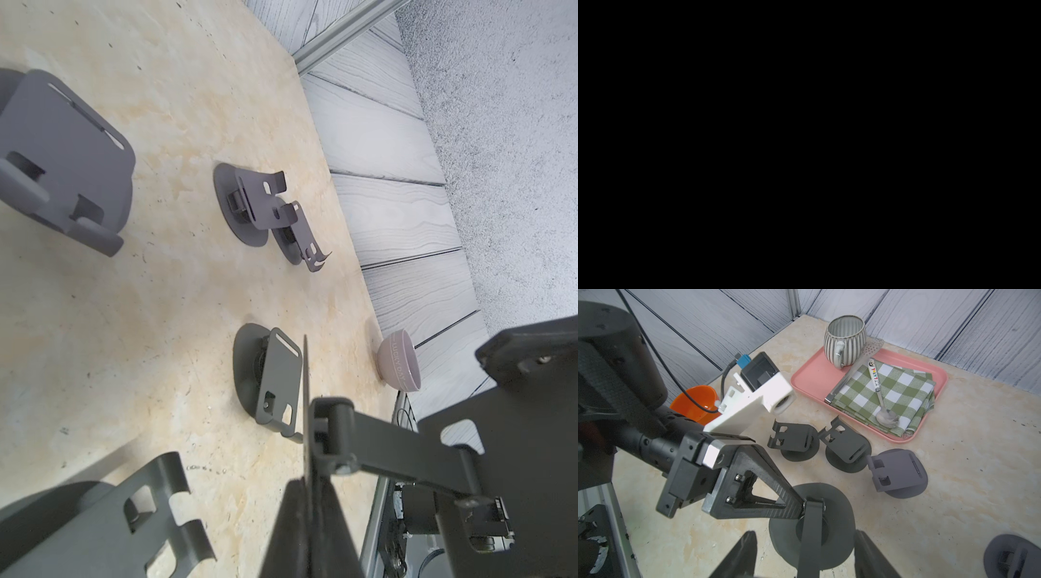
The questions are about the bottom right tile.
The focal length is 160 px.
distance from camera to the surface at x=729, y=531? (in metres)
About 0.275 m.

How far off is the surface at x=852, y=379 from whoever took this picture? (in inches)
Somewhere near 14.2 in.

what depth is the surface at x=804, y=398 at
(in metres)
Roughly 0.388 m.

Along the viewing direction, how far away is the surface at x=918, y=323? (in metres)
It's about 0.393 m away.

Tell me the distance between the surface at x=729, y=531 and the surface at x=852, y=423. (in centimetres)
I'd say 29.2 cm.

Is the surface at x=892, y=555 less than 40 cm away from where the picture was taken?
yes

